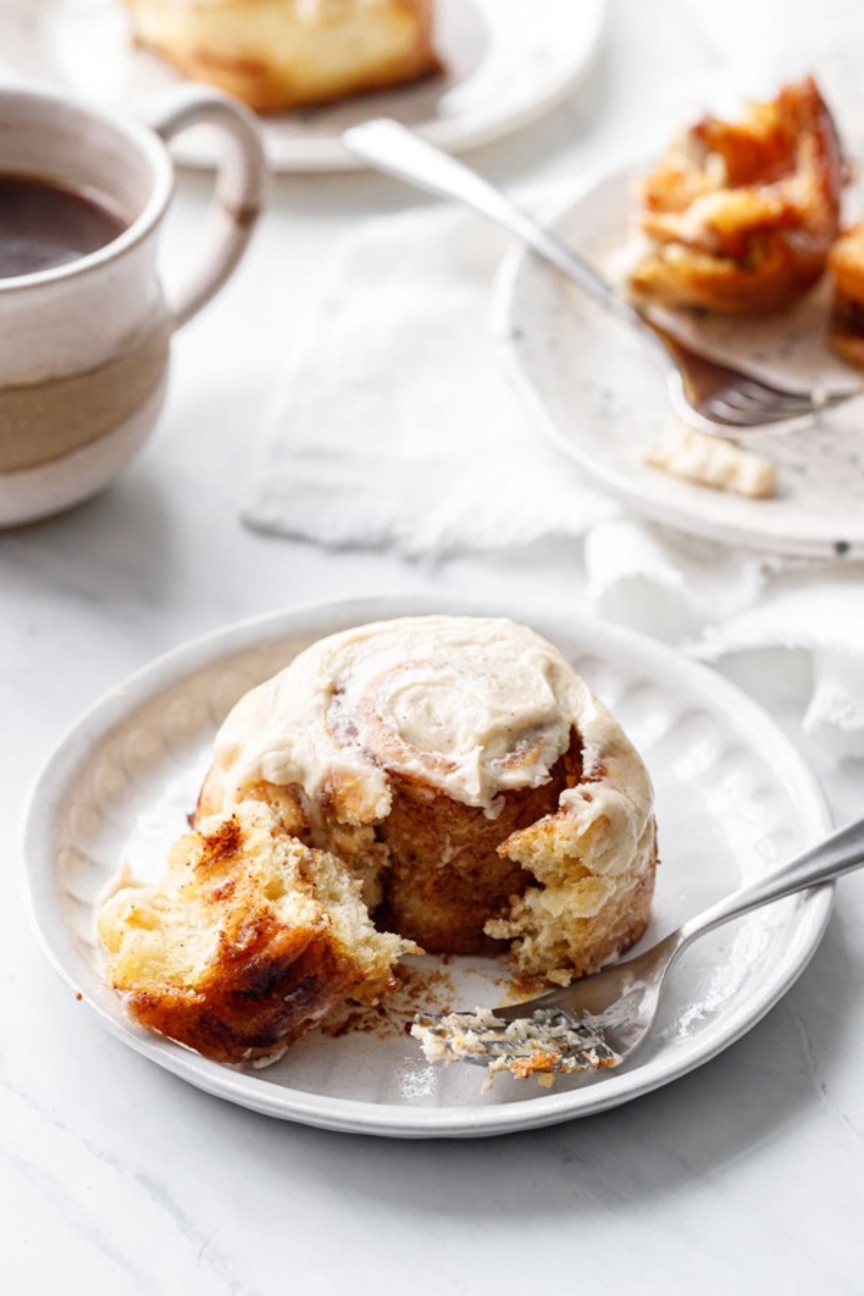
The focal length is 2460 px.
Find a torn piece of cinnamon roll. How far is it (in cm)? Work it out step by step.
Position in the image: (745, 208)
Edge pixels: (667, 306), (825, 104)
Size in pixels = sqrt((825 - 667)^2 + (306 - 104)^2) = 256 px
Real size ≈ 7.2 cm
Depth = focal length * real size / size in pixels = 2460 * 7.2 / 256 = 69.2 cm
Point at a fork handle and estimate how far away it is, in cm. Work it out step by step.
Position in the image: (484, 199)
Edge pixels: (354, 127), (651, 334)
Size in pixels = sqrt((651 - 354)^2 + (334 - 127)^2) = 362 px
Real size ≈ 10.3 cm
Depth = focal length * real size / size in pixels = 2460 * 10.3 / 362 = 70.0 cm
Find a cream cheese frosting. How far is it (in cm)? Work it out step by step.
Position in the image: (435, 725)
Edge pixels: (232, 712), (634, 750)
Size in pixels = sqrt((634 - 232)^2 + (750 - 712)^2) = 404 px
Real size ≈ 8.3 cm
Depth = focal length * real size / size in pixels = 2460 * 8.3 / 404 = 50.5 cm
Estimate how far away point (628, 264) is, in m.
0.695
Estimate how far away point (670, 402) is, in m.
0.667
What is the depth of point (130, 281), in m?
0.593
